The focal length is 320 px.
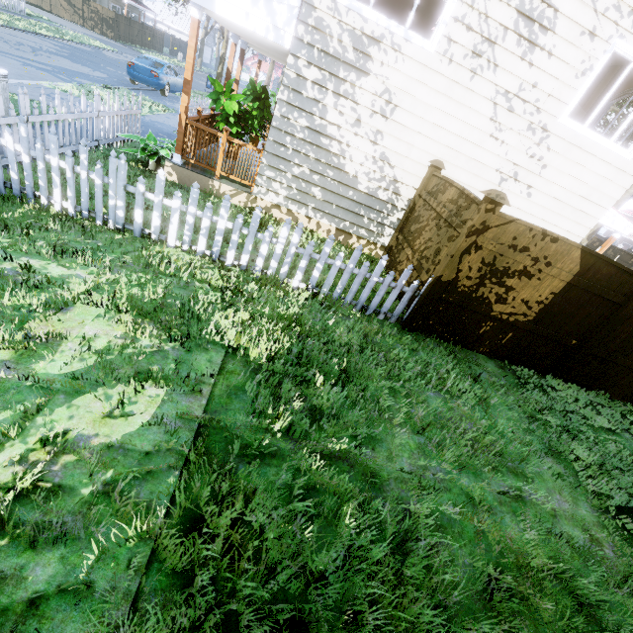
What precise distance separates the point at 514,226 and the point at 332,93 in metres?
4.38

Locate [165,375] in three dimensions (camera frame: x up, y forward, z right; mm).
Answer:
(-566, 3045, -1451)

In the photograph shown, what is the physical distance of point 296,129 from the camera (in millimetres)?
6652

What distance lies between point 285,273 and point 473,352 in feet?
12.7

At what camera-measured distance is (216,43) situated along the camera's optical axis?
182 feet

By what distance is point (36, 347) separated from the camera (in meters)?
2.87

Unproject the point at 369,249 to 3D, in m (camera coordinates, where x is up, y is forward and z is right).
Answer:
(1.72, 8.17, 1.37)

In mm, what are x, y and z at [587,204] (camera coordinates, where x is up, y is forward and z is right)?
(2650, 7473, 6387)

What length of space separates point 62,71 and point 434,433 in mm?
18438

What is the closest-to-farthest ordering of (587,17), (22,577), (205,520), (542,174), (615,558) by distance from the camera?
(22,577)
(205,520)
(615,558)
(587,17)
(542,174)

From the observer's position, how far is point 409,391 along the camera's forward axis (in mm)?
4332

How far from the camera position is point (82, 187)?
450 centimetres

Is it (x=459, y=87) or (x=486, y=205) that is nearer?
(x=486, y=205)

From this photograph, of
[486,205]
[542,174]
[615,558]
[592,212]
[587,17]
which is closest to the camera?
[615,558]

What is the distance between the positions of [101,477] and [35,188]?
188 inches

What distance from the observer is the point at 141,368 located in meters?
3.09

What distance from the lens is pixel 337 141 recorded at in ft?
22.3

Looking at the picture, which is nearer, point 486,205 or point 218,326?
point 218,326

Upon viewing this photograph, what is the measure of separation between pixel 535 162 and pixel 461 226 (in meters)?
3.70

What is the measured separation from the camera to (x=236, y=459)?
9.16ft

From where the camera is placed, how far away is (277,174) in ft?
23.5

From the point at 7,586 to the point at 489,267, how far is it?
6.01 metres

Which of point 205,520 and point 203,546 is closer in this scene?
point 203,546
